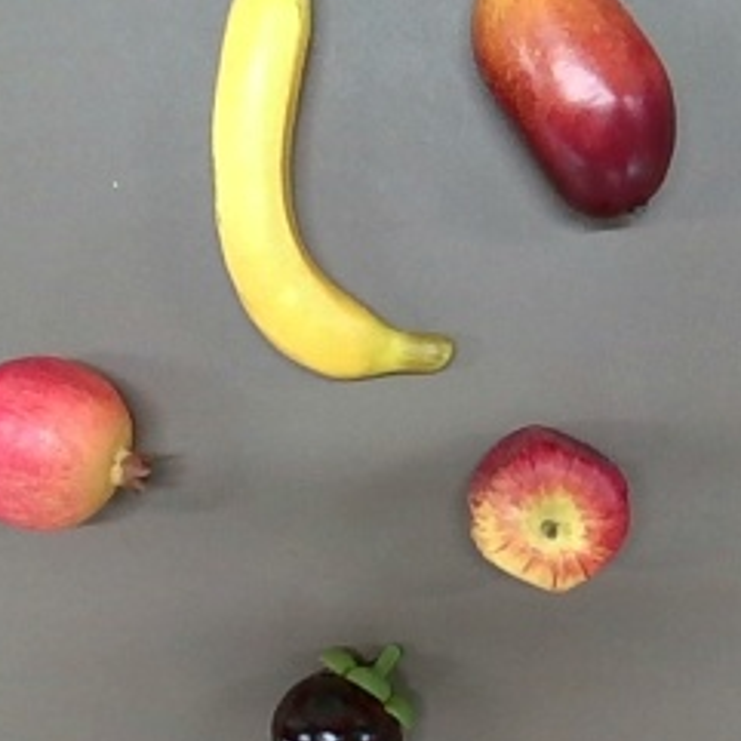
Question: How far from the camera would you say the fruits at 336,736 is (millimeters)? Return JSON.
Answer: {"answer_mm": 541}

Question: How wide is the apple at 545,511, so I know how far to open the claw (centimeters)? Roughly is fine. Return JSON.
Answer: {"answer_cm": 7}

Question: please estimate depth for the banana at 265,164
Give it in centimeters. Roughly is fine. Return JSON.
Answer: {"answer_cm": 52}

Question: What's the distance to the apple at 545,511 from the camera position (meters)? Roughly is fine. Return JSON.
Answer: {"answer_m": 0.51}

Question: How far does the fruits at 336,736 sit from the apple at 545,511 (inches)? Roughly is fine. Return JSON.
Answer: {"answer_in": 6}

